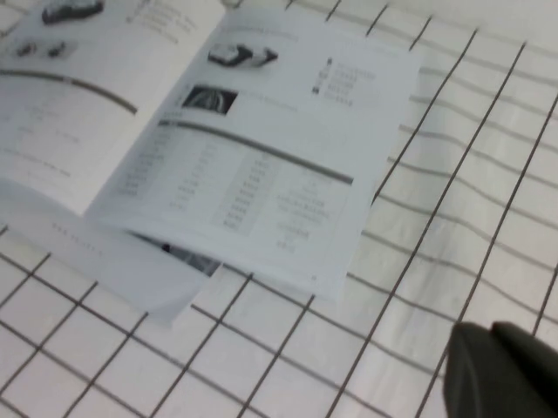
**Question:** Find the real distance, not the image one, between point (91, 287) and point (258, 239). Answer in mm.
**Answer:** Just about 127 millimetres.

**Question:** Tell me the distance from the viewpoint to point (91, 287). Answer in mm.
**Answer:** 391 millimetres or so.

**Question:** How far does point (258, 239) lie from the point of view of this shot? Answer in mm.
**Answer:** Estimated at 405 millimetres.

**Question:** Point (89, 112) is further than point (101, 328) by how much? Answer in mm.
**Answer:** About 91 millimetres further away.

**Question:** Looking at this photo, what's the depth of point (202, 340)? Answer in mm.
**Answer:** It's roughly 366 millimetres from the lens.

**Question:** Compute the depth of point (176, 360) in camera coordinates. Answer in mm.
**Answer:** Point (176, 360) sits about 360 millimetres away.

